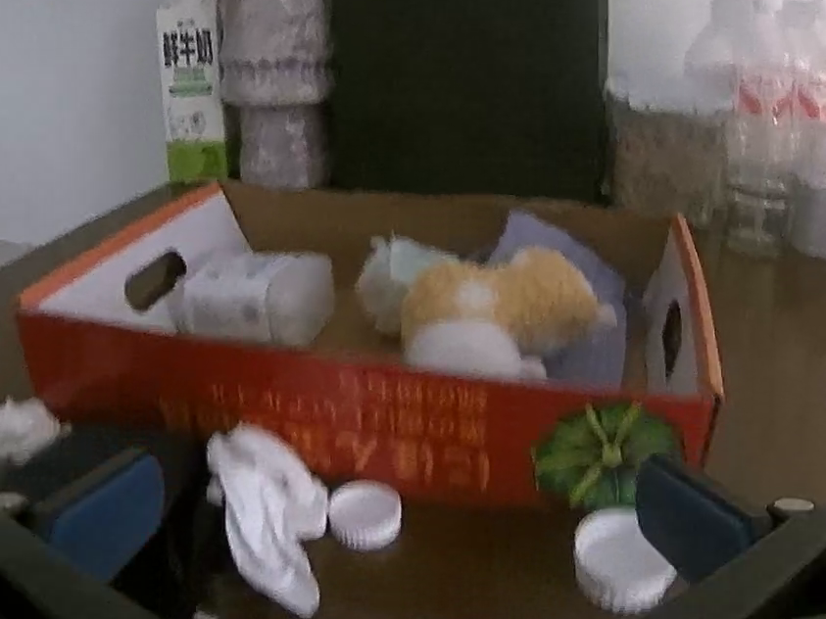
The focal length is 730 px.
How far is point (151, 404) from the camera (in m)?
0.324
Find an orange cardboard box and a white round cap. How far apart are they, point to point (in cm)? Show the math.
Orange cardboard box: at (440, 437), depth ≈ 28.6 cm
White round cap: at (364, 512), depth ≈ 29.1 cm
Offset across the image ≈ 4.6 cm
Depth offset = 29.1 − 28.6 = 0.5 cm
Total distance = √(offset across the image² + depth offset²) = √(4.6² + 0.5²) = 4.6 cm
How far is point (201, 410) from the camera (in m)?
0.316
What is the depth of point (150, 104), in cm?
90.5
